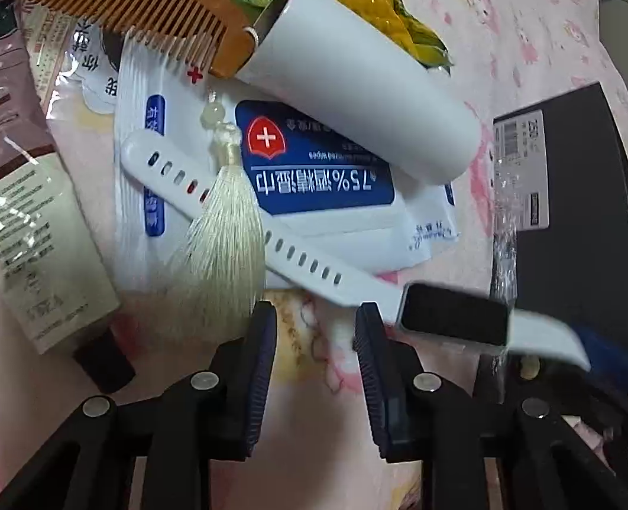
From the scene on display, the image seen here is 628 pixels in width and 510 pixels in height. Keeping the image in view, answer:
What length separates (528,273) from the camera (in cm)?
21.9

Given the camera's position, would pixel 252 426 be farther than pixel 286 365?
No

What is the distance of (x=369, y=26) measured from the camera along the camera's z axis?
0.11 m

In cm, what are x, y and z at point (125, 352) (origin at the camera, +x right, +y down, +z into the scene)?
(-5.6, 3.0, 9.6)

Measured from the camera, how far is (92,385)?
0.09 meters

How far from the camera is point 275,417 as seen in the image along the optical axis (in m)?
0.12

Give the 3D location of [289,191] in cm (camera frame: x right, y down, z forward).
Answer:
(-0.9, -2.3, 12.8)

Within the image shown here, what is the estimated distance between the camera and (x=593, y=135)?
0.621 feet

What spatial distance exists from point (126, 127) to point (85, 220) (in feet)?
0.10

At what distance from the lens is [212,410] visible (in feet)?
0.24

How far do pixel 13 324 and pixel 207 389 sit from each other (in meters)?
0.06

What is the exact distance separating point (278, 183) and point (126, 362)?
78 millimetres

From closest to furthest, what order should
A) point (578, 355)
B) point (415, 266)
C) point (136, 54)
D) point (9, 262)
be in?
point (9, 262)
point (136, 54)
point (578, 355)
point (415, 266)

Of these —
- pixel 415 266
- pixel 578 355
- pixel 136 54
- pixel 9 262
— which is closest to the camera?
pixel 9 262

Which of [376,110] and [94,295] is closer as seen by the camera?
[94,295]

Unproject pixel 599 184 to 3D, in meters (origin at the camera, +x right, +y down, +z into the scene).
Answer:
(0.191, -0.042, 0.183)

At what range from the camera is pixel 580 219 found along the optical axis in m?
0.19

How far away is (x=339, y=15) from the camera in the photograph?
0.10 meters

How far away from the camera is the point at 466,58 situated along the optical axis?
23.1 centimetres

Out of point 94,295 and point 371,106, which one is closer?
point 94,295

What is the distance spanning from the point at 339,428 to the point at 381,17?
176 mm

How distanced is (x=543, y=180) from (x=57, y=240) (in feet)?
0.90

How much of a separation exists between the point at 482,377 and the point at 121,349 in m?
0.21
